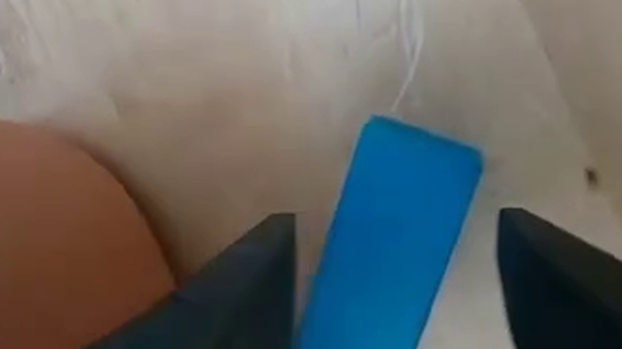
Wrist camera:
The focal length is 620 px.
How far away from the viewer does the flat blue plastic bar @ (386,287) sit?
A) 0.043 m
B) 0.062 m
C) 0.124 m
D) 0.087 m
C
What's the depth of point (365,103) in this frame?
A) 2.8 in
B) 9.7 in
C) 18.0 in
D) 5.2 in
D
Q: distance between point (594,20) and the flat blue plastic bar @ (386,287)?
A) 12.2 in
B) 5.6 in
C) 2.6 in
C
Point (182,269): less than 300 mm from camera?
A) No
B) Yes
B
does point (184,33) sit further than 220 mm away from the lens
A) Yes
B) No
B
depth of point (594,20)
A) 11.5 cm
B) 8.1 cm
A
